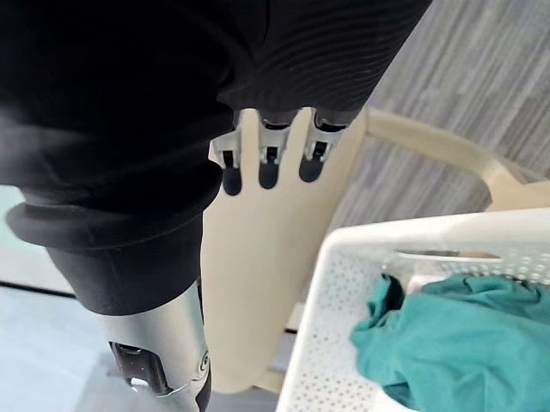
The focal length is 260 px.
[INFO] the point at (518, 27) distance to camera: 25.9 inches
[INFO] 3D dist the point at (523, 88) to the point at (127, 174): 36.2 inches
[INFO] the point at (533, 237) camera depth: 6.2 inches
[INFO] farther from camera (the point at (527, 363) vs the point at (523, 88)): the point at (523, 88)
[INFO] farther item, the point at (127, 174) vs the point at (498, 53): the point at (498, 53)
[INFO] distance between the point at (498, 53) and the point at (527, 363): 34.7 inches
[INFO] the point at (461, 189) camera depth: 29.0 inches
